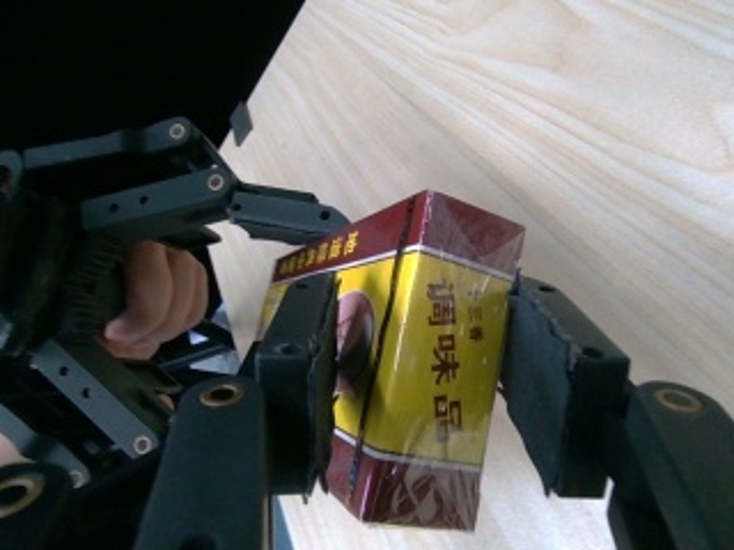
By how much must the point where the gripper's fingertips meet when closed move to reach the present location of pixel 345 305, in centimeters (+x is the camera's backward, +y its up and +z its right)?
(-0.7, -0.1, -1.5)

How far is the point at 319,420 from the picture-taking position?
0.075m

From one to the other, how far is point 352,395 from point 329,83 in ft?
0.910

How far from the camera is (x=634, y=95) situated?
17.2cm

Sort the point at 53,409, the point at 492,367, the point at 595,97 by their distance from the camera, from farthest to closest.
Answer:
the point at 595,97, the point at 53,409, the point at 492,367

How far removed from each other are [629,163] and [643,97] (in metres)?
0.024

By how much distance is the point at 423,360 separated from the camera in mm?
96

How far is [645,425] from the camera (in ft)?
0.204

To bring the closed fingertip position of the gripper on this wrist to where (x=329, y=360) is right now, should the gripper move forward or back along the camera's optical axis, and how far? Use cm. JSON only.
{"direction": "back", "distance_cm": 2.8}

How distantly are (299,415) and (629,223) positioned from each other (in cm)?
13.8

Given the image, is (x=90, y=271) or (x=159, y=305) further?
(x=159, y=305)

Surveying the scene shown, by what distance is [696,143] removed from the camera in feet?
0.503

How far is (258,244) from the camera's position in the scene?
34.6 cm

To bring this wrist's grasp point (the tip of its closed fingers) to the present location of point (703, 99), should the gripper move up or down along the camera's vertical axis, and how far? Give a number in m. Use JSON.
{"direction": "up", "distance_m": 0.062}

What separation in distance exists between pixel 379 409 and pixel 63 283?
0.384ft

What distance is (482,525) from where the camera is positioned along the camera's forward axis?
0.173 meters

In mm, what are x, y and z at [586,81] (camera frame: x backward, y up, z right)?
(-188, 74, 83)

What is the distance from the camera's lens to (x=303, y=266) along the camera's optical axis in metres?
0.154

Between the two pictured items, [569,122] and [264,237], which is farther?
[569,122]

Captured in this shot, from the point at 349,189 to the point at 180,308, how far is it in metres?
0.120

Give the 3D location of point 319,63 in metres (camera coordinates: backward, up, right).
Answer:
(-0.351, 0.150, -0.033)

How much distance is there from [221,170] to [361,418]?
0.306 feet

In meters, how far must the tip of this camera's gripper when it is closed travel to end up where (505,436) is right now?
0.090

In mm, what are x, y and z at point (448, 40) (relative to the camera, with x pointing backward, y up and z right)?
(-254, 121, 42)

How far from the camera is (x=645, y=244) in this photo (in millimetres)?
157

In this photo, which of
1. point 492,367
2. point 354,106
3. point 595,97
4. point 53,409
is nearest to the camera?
point 492,367

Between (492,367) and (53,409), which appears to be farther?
(53,409)
